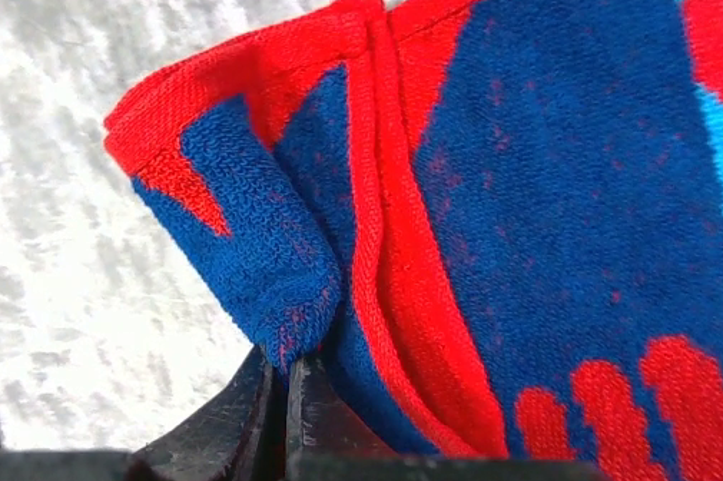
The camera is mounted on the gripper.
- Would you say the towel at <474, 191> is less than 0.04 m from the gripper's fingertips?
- No
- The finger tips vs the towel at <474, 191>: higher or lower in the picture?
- Lower
